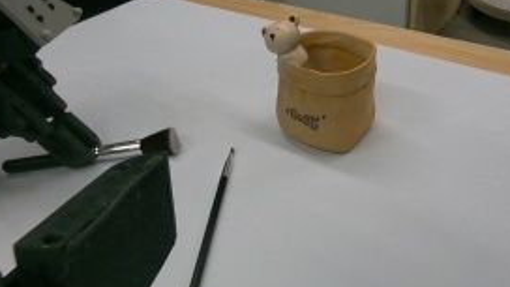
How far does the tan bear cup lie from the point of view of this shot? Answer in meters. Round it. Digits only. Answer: 0.30
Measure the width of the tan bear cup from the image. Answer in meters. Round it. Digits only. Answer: 0.07
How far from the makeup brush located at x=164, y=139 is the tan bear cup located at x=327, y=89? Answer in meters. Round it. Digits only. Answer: 0.15
